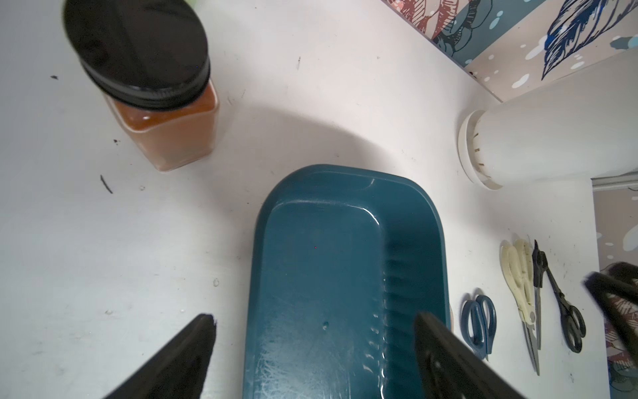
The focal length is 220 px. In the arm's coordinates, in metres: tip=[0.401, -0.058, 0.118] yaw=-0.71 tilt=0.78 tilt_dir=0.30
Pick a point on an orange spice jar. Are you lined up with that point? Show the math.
Orange spice jar: pixel (138, 42)
Where the gripper would land if lowered straight down: (257, 280)
Offset right in the image: about -0.070 m
Offset up in the image: about 0.097 m
Image right, in the arm's axes = (cos(yaw), sin(yaw)) = (cos(-0.71), sin(-0.71)) = (0.758, -0.652)
Image up, in the arm's axes = (-sin(yaw), cos(yaw)) = (0.652, 0.758)
Move = offset right * image right + offset up * image up = -0.070 * (0.758, -0.652) + 0.097 * (0.652, 0.758) = (0.010, 0.119) m
Target = tip + move = (0.401, -0.058) + (0.010, 0.119) = (0.411, 0.061) m
Distance to move = sqrt(0.010^2 + 0.119^2) = 0.119 m
Lined up (within 0.02 m)? 0.119 >= 0.02, so no
